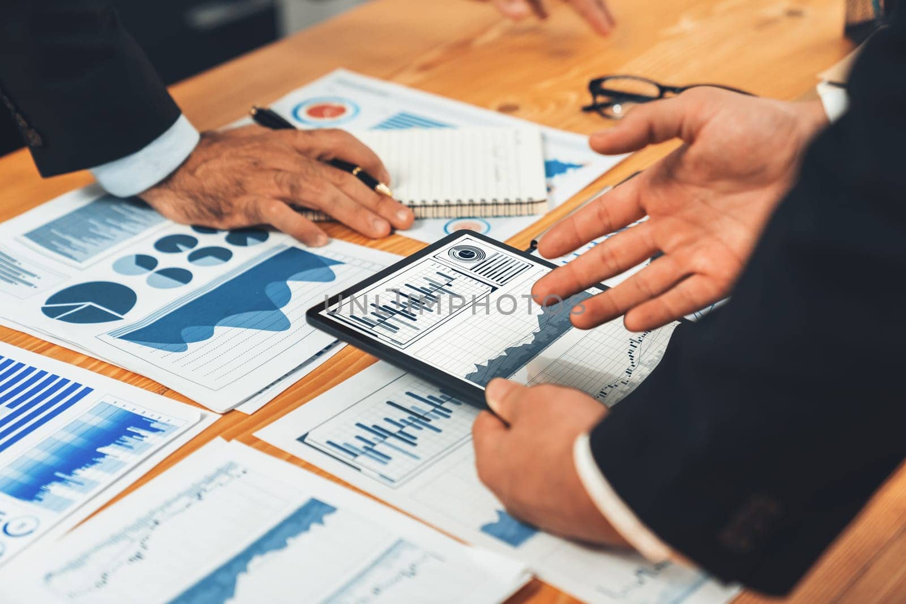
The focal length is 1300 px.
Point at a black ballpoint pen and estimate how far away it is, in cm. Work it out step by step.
Position in the image: (341, 165)
Opposite edges: (252, 108), (392, 194)
Span in the image = √((392 − 252)² + (194 − 108)²) = 164 px
Physical span ≈ 12.9 cm
Depth = focal length × physical span ÷ span in the image = 1300 × 12.9 ÷ 164 = 102.3 cm
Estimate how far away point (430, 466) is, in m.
0.748
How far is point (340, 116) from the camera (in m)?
1.092
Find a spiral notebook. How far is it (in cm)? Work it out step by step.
Position in the image: (462, 171)
Opposite edges: (303, 211), (543, 175)
Span in the image = √((543 − 303)² + (211 − 175)²) = 243 px
Physical span ≈ 18.6 cm
Depth = focal length × physical span ÷ span in the image = 1300 × 18.6 ÷ 243 = 99.5 cm
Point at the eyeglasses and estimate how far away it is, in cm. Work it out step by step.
Position in the image: (632, 93)
Opposite edges: (582, 108), (750, 93)
Span in the image = √((750 − 582)² + (108 − 93)²) = 169 px
Physical span ≈ 14.3 cm
Depth = focal length × physical span ÷ span in the image = 1300 × 14.3 ÷ 169 = 110.0 cm
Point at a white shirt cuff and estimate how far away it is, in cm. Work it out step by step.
Position in the image: (616, 505)
Opposite edges: (573, 445), (659, 561)
Span in the image = √((659 − 573)² + (561 − 445)²) = 144 px
Physical span ≈ 7.5 cm
Depth = focal length × physical span ÷ span in the image = 1300 × 7.5 ÷ 144 = 67.7 cm
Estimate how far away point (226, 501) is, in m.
0.731
